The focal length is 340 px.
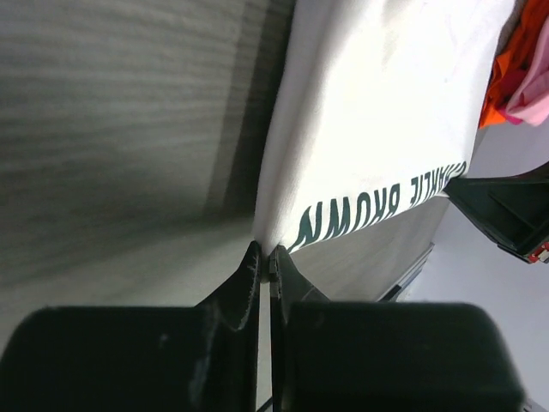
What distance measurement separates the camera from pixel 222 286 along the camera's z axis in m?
0.094

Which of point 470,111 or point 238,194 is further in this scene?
point 470,111

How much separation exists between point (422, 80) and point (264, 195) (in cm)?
12.9

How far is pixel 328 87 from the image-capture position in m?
0.128

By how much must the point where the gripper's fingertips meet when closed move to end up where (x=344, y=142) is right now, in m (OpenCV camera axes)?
(0.036, -0.049, 0.010)

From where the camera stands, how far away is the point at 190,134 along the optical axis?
11.0 centimetres

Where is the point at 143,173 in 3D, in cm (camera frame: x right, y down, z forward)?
(-4.1, -1.1, 10.4)

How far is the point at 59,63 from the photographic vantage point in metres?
0.074

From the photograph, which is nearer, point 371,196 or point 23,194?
point 23,194

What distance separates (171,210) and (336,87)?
3.15 inches

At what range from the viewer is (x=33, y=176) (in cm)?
8.1

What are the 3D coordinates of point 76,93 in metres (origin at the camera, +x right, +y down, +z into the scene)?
(-0.047, -0.027, 0.080)

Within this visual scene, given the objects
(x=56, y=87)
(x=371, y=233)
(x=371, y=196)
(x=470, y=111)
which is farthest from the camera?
(x=371, y=233)

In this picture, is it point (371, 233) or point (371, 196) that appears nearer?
point (371, 196)

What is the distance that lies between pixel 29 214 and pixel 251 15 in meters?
0.087

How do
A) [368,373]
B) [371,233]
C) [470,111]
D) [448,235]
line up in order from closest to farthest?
[368,373], [470,111], [371,233], [448,235]

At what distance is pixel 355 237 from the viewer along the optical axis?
0.965ft

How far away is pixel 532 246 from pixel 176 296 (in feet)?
0.954

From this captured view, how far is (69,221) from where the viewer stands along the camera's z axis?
0.093 metres

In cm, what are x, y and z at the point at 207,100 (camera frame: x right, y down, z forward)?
(-2.2, -3.5, 11.0)

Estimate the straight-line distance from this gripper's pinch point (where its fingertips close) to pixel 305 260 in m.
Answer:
0.089

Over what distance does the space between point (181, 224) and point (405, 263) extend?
20.50 inches

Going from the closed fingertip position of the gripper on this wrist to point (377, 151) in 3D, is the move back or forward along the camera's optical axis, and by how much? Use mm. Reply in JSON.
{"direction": "forward", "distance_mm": 38}

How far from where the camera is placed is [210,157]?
0.122 m

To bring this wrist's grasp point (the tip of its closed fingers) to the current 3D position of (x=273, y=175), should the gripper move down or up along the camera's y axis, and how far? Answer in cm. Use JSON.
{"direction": "up", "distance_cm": 3.1}

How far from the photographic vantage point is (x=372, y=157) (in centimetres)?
18.5

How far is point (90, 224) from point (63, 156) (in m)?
0.023
